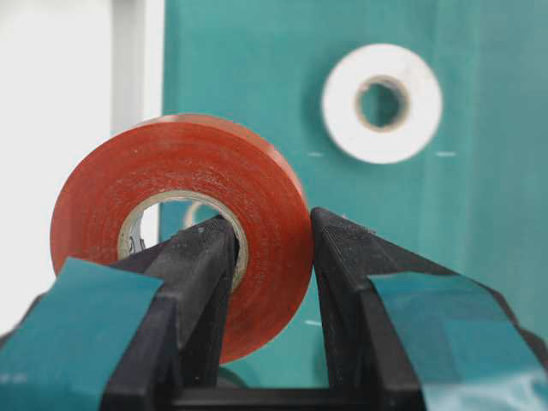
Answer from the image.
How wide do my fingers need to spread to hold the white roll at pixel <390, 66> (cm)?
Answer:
Approx. 7.9 cm.
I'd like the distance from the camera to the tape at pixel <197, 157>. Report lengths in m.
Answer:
Approx. 0.136 m.
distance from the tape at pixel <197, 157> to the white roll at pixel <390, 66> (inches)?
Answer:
Approx. 9.9 in.
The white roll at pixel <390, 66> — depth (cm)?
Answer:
Approx. 35.3 cm.
